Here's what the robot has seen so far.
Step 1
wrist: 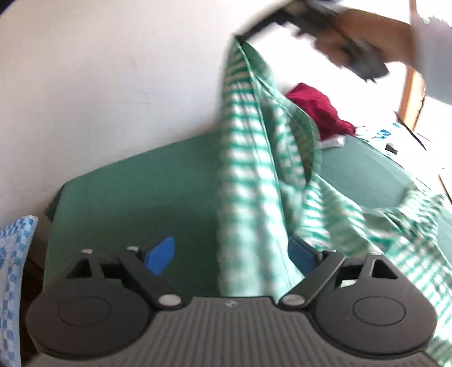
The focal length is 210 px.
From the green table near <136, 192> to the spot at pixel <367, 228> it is 16.6in.
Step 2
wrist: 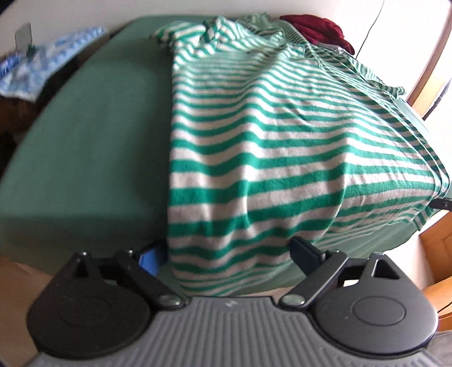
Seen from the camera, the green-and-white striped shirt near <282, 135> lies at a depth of 6.2in.
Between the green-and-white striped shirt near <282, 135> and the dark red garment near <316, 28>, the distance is 25.6in.
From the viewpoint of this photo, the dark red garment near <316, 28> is 20.0in away.
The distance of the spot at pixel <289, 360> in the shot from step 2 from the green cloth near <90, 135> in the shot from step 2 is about 7.3in.
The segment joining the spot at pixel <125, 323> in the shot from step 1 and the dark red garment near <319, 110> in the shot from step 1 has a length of 20.6in.
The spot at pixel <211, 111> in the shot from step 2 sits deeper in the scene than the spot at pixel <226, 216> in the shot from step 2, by 2.0in.
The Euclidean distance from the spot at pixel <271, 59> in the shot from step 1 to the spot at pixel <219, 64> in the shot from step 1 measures 5.8in.
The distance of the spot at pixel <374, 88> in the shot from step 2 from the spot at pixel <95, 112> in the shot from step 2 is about 21.0in.
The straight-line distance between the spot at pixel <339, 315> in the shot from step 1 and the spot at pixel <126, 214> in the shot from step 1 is 14.6in.
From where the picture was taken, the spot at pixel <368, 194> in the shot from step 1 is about 13.5in away.
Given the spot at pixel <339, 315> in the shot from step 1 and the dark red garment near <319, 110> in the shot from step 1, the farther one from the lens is the dark red garment near <319, 110> in the shot from step 1.
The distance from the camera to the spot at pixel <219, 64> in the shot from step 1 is 17.1in.
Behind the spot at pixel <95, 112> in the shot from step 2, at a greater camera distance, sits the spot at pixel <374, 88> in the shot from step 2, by 8.2in.
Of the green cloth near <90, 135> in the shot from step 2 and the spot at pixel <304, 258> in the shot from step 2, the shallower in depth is the spot at pixel <304, 258> in the shot from step 2.
